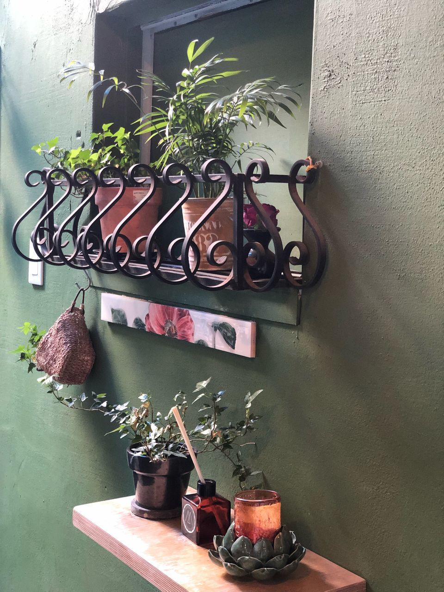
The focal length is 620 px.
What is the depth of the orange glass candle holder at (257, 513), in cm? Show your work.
Edges: (254, 489), (254, 544)
Physical size ≈ 8.4 cm
Apparent size = 544 − 489 = 55 px
Distance from the camera = focal length × physical size ÷ apparent size = 620 × 8.4 ÷ 55 = 94.7 cm
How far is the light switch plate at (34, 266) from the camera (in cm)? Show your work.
Edges: (30, 240), (30, 284)
Physical size ≈ 12.9 cm
Apparent size = 284 − 240 = 44 px
Distance from the camera = focal length × physical size ÷ apparent size = 620 × 12.9 ÷ 44 = 181.8 cm
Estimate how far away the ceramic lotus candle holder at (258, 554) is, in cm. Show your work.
Edges: (209, 550), (303, 557)
Physical size ≈ 14.0 cm
Apparent size = √((303 − 209)² + (557 − 550)²) = 94 px
Distance from the camera = focal length × physical size ÷ apparent size = 620 × 14.0 ÷ 94 = 92.3 cm
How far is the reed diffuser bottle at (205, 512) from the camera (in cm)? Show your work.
Edges: (205, 479), (205, 545)
Physical size ≈ 11.3 cm
Apparent size = 545 − 479 = 66 px
Distance from the camera = focal length × physical size ÷ apparent size = 620 × 11.3 ÷ 66 = 106.2 cm
